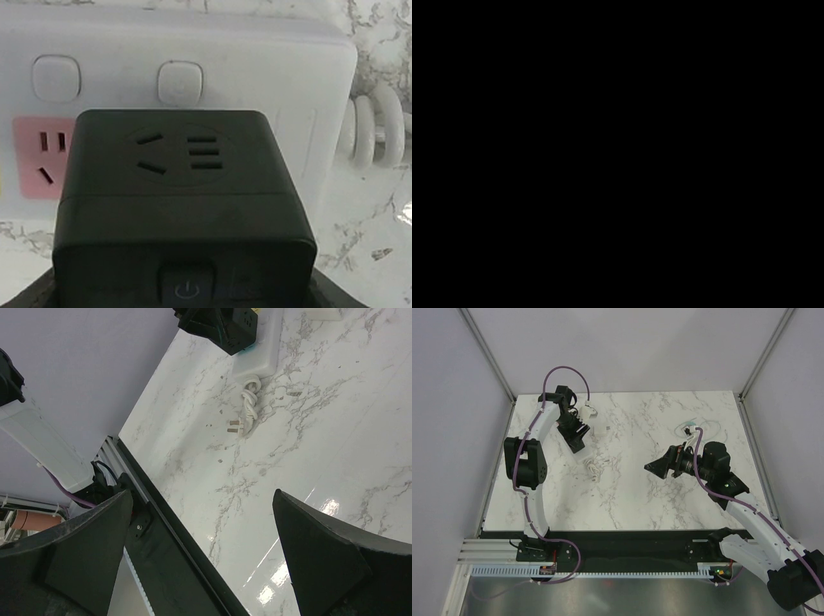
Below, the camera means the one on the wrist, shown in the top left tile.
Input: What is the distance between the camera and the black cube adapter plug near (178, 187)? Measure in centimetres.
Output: Approx. 11.9 centimetres.
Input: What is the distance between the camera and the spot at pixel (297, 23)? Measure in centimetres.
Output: Approx. 18.7 centimetres.
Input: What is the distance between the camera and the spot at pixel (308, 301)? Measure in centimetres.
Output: Approx. 11.6 centimetres.
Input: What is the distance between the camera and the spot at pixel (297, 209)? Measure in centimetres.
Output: Approx. 11.5 centimetres.
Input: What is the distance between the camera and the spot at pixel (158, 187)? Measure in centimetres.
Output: Approx. 11.8 centimetres.
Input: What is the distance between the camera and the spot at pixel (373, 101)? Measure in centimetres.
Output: Approx. 20.2 centimetres.
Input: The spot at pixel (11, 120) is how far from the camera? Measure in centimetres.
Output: Approx. 17.4 centimetres.
